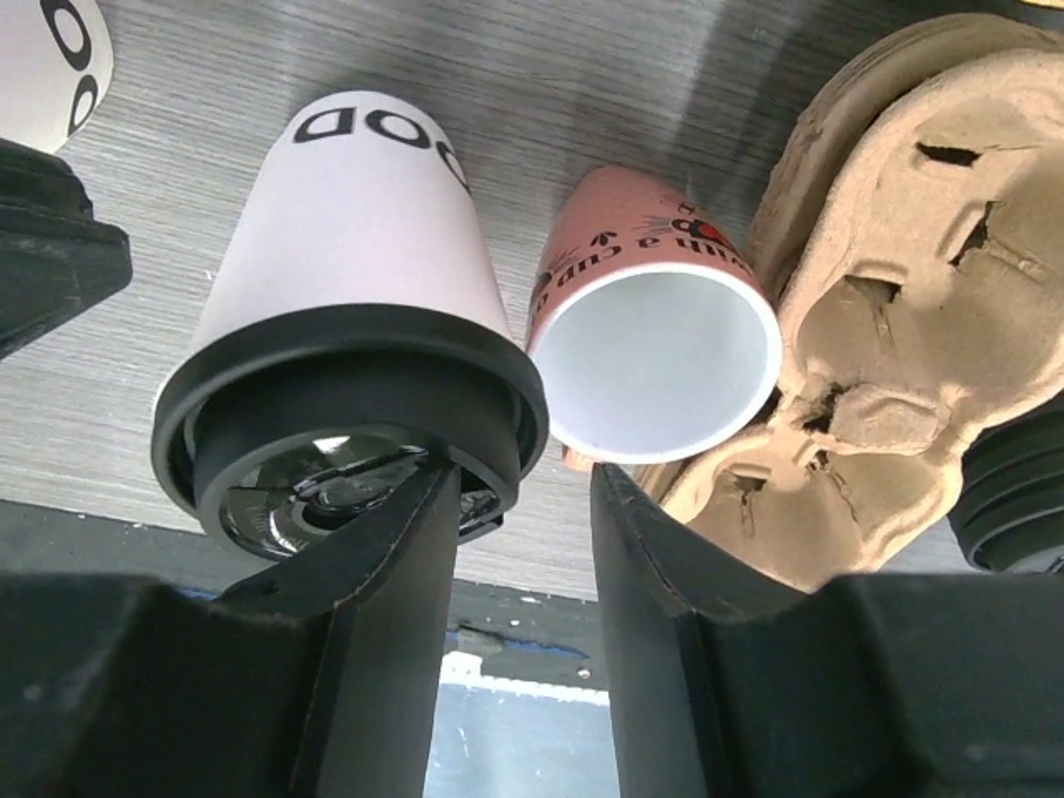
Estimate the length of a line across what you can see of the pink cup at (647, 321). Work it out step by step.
Physical span ≈ 9.8 cm
Edges: (604, 169), (686, 455)
Span in pixels = sqrt((686 - 604)^2 + (455 - 169)^2) = 298 px
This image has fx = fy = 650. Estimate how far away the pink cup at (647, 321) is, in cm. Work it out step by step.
Depth = focal length * physical span / span in pixels = 650 * 9.8 / 298 = 21.4 cm
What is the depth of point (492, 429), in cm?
13.9
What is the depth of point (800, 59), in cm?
20.5
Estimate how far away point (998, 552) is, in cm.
29.4
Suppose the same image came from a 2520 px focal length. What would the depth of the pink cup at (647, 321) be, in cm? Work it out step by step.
Depth = focal length * physical span / span in pixels = 2520 * 9.8 / 298 = 82.9 cm
